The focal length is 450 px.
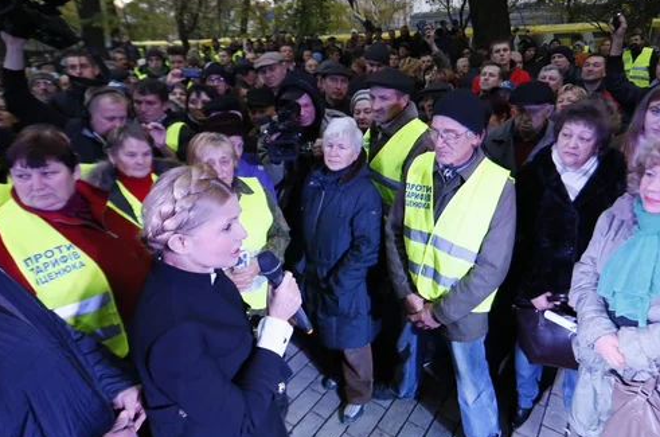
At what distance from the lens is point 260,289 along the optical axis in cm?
278

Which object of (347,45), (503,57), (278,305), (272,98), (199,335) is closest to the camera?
(199,335)

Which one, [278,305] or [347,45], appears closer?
[278,305]

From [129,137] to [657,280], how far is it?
2784mm

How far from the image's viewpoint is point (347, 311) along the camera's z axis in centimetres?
281

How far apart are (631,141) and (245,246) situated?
234 centimetres

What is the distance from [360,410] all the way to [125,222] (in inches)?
73.7

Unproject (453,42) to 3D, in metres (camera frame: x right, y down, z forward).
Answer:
(3.07, -4.35, 11.14)

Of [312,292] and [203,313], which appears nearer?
[203,313]

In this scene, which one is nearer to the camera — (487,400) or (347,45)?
(487,400)

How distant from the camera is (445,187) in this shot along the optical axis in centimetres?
234

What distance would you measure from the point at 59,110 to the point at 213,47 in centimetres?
1143

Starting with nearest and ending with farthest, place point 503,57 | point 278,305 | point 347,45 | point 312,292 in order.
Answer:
point 278,305 → point 312,292 → point 503,57 → point 347,45

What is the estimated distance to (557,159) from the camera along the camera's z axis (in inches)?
95.4

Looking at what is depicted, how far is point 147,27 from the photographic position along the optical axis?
1421 centimetres

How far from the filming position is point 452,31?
13.3m

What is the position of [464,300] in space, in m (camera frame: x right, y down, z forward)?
(0.69, 0.42, 2.27)

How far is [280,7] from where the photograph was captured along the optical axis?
11784mm

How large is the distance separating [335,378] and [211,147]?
187 cm

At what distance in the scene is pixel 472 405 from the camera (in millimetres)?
2449

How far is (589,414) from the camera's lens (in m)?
2.26

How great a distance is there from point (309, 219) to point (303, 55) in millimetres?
8787

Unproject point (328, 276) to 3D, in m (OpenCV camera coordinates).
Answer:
(-0.01, 0.36, 2.84)
